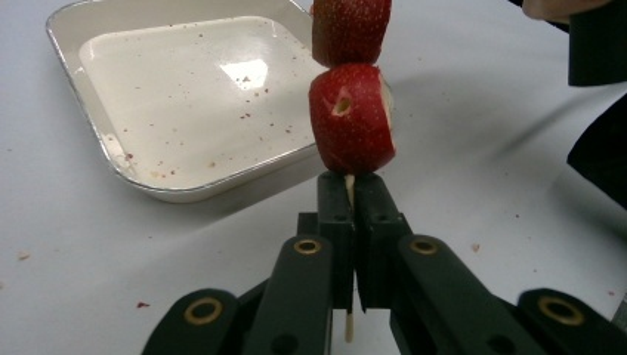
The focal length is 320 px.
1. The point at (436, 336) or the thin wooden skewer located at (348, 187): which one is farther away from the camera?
thin wooden skewer located at (348, 187)
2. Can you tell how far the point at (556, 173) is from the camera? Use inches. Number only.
7.9
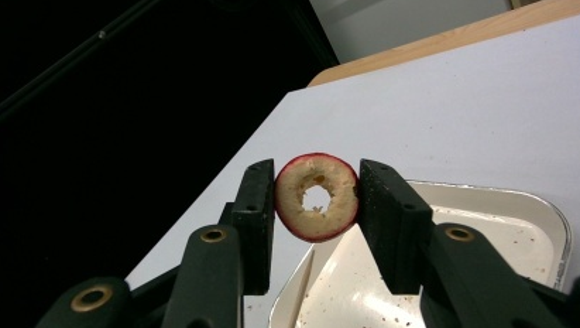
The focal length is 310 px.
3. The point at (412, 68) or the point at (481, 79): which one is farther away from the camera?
point at (412, 68)
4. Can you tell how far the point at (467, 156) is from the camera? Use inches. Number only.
9.4
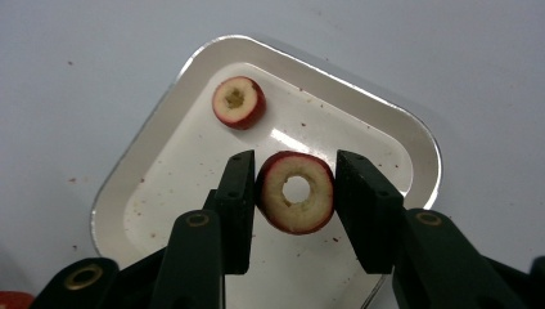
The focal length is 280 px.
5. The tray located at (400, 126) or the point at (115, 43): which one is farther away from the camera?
point at (115, 43)
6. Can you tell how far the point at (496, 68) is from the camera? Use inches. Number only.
5.4
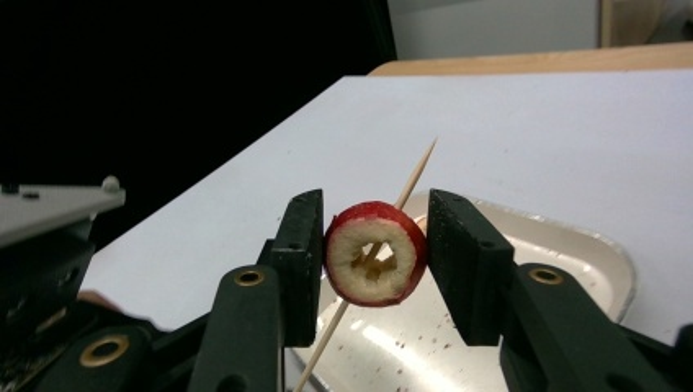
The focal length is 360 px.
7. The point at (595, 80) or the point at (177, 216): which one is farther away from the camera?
point at (177, 216)
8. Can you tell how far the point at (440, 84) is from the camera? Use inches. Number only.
17.6
